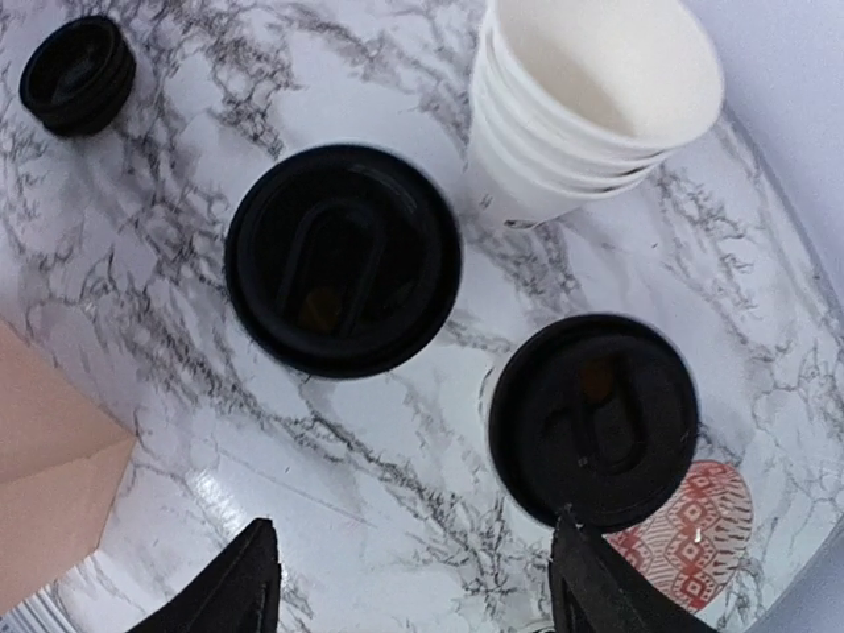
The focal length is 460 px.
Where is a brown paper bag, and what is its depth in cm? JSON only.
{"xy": [66, 451], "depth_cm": 19.2}
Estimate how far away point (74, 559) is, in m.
0.22
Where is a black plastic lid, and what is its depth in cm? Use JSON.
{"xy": [344, 240], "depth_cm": 15.3}
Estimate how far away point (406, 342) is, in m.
0.16
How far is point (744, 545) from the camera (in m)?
0.22
